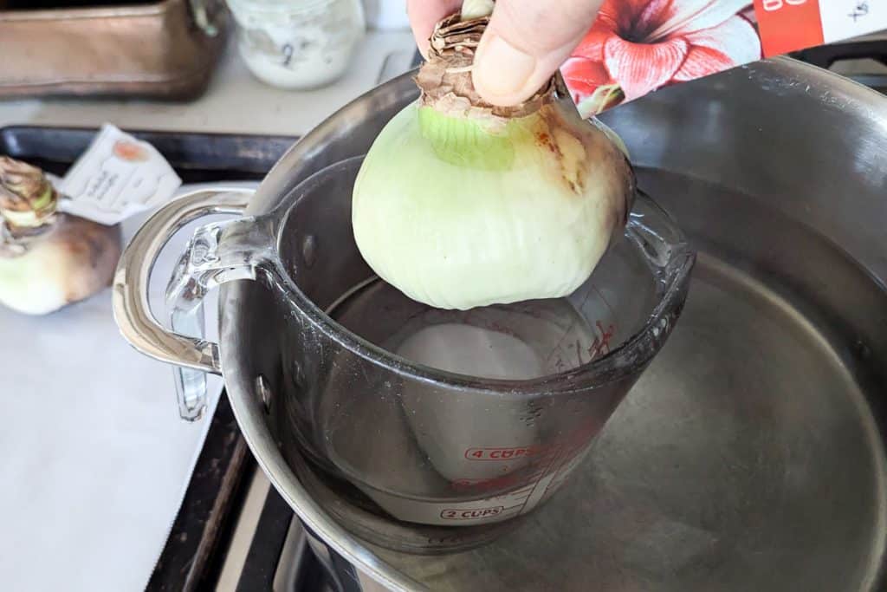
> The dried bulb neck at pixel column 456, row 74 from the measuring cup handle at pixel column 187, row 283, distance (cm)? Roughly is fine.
12 cm
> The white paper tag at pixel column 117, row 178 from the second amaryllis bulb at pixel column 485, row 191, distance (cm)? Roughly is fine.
30 cm
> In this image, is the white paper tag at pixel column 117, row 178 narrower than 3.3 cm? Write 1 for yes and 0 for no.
0
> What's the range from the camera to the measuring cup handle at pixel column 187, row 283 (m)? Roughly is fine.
0.42 m
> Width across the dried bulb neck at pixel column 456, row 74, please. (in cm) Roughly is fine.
4 cm
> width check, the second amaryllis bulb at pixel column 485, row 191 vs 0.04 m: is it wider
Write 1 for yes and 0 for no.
1
